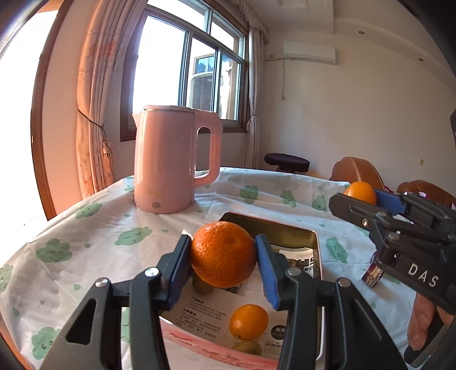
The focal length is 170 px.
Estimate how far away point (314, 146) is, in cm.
219.7
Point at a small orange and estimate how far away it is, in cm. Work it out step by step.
Pixel: (222, 251)
Edge pixels: (190, 254), (256, 254)
Apparent size = 256 − 190 = 66 px
Real size ≈ 4.2 cm
Distance = focal length × real size ÷ apparent size = 170 × 4.2 ÷ 66 = 10.8 cm
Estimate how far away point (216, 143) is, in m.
0.361
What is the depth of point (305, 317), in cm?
4.8
